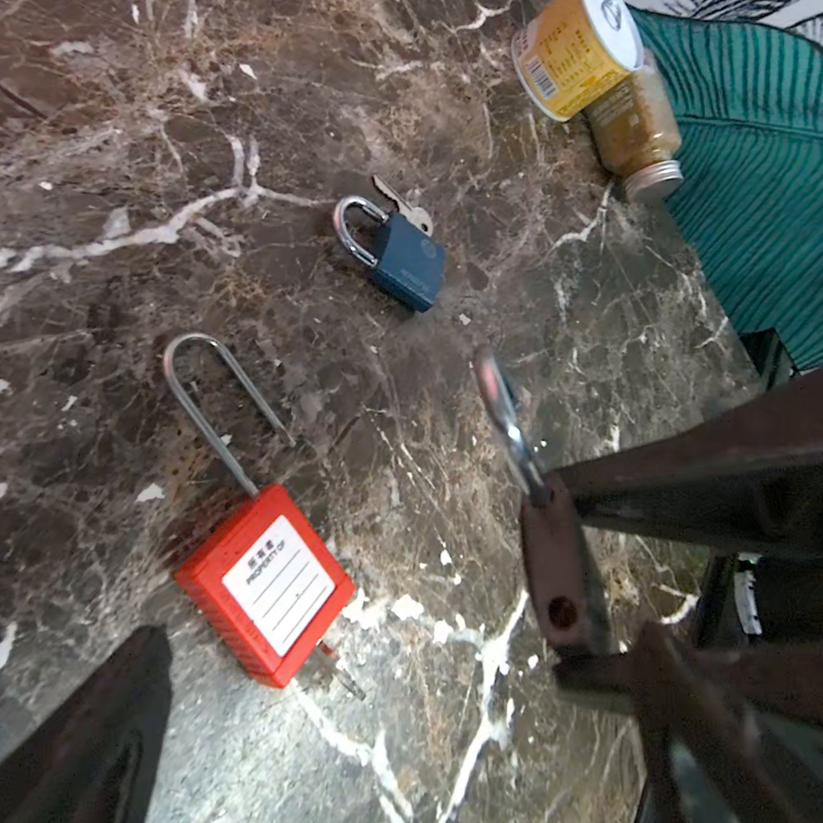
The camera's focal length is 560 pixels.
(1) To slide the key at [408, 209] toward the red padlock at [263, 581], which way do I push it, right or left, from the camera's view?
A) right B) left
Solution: B) left
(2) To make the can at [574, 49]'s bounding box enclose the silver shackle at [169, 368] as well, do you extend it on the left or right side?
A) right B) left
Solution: B) left
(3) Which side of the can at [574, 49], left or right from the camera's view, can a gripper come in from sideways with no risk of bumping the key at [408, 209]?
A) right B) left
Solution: A) right
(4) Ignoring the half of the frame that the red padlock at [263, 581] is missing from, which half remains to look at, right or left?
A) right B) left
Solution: B) left
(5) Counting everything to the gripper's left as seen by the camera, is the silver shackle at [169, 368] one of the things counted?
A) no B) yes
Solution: B) yes
